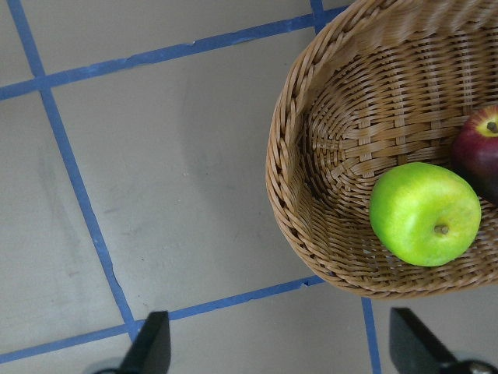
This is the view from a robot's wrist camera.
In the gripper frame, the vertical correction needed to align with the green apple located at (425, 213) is 2.5 centimeters up.
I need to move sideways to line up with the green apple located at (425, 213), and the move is 11.9 centimeters right.
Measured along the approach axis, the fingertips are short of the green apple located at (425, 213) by 11.6 centimeters.
